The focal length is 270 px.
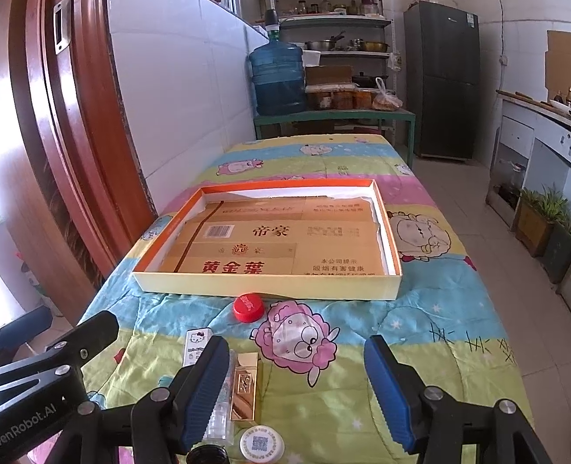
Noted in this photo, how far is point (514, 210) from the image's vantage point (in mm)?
1117

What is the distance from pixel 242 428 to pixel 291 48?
1.429 m

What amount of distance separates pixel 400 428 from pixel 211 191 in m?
0.462

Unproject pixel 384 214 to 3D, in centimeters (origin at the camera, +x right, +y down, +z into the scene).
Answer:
(12.3, -2.4, 32.2)

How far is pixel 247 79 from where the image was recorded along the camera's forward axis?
1176 mm

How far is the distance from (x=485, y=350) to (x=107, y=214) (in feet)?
1.803

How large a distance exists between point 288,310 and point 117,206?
1.111 feet

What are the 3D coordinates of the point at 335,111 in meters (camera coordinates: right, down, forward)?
(0.239, -0.615, 1.249)

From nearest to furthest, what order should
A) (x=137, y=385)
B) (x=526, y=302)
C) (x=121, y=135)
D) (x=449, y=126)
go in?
(x=137, y=385), (x=121, y=135), (x=526, y=302), (x=449, y=126)

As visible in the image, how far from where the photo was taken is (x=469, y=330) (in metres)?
0.200

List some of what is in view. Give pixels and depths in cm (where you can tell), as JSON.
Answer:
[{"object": "shallow cardboard tray", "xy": [266, 286], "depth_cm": 26.0}, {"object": "clear lighter", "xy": [220, 411]}, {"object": "white Hello Kitty lighter", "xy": [195, 344]}, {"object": "fridge", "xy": [441, 77], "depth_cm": 171.7}, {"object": "water jug", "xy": [277, 80]}, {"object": "gold lighter", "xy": [245, 387], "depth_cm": 17.4}]

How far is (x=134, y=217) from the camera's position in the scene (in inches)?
16.83

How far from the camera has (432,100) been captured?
184.2cm

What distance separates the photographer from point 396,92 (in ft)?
6.809

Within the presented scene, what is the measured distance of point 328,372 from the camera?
0.193 meters

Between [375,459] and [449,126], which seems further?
[449,126]

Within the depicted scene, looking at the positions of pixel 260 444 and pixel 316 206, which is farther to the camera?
pixel 316 206

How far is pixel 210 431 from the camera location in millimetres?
146
